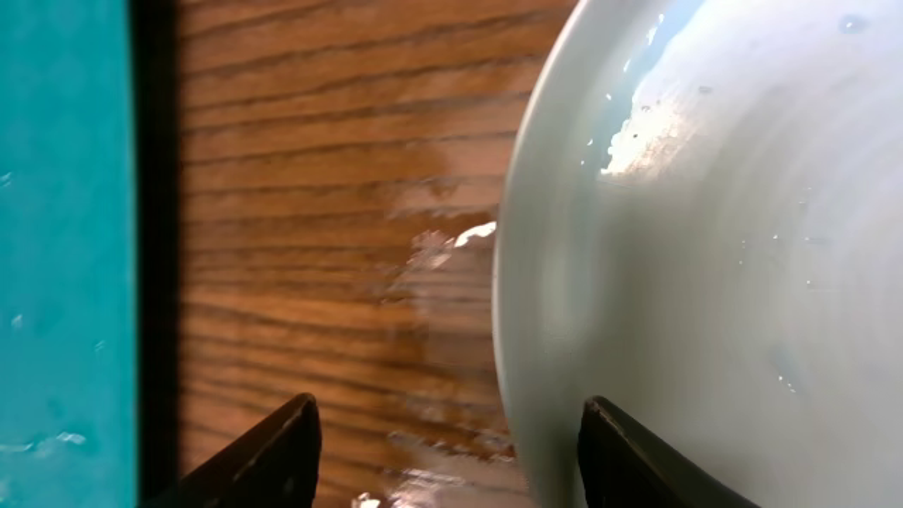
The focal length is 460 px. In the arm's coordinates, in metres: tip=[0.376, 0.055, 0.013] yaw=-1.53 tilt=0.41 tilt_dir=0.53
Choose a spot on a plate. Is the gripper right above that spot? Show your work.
Plate: pixel (649, 268)
Going straight down, the gripper lands at: (464, 384)
Offset right in the image ≈ 0.041 m
Offset up in the image ≈ 0.031 m
Image right, in the arm's axes = (cos(yaw), sin(yaw)) = (cos(-1.53), sin(-1.53)) = (0.041, -0.999)
Image up, in the arm's axes = (-sin(yaw), cos(yaw)) = (0.999, 0.041)
Move = offset right · image right + offset up · image up = 0.041 · (0.041, -0.999) + 0.031 · (0.999, 0.041) = (0.033, -0.040) m
Goal = tip + move = (0.376, 0.055) + (0.033, -0.040) = (0.409, 0.015) m
Length of the move = √(0.033² + (-0.040)²) = 0.052 m
Lined up (within 0.02 m)? 0.052 ≥ 0.02, so no
